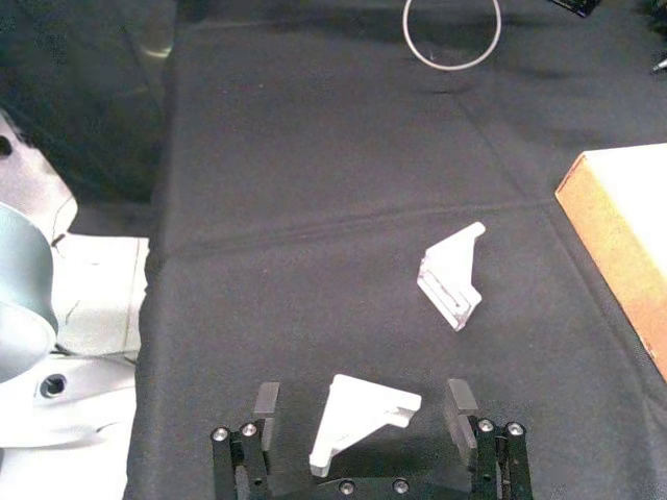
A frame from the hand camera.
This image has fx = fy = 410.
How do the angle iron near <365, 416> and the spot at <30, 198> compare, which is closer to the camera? the angle iron near <365, 416>
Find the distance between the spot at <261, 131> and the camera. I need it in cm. 32.0 cm
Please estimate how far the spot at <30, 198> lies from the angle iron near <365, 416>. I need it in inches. 56.2 in
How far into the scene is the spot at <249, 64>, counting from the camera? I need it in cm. 36.7 cm
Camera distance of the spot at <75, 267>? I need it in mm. 1113 mm
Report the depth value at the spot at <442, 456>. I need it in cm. 19.9 cm
